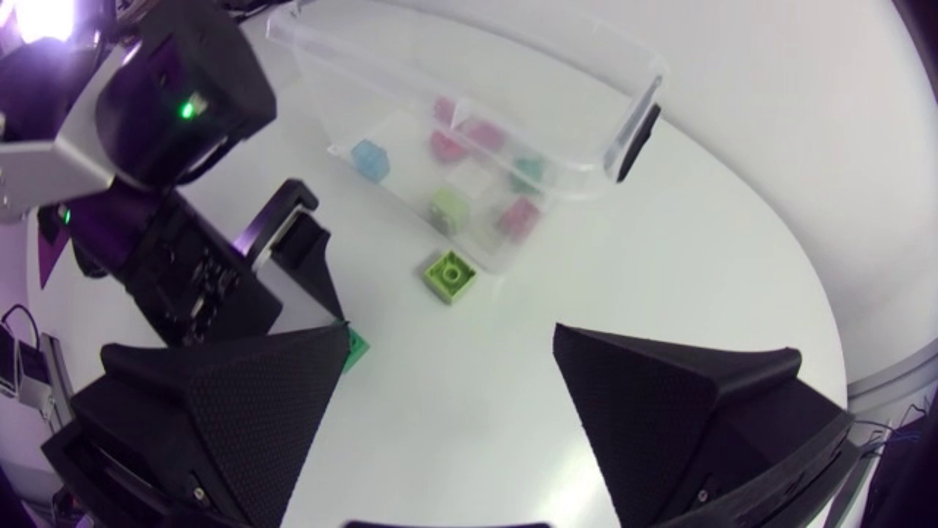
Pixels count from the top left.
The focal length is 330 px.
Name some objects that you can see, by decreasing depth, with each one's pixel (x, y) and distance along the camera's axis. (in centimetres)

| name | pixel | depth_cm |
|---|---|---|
| light blue block | [370, 159] | 29.3 |
| lime green toy block | [450, 276] | 27.8 |
| lime green toy block | [449, 211] | 26.4 |
| lime green toy block | [359, 346] | 23.9 |
| pink block | [521, 219] | 20.4 |
| pink block | [444, 148] | 20.0 |
| pink block | [487, 135] | 13.8 |
| clear plastic bin | [479, 116] | 13.5 |
| teal green block | [534, 169] | 13.4 |

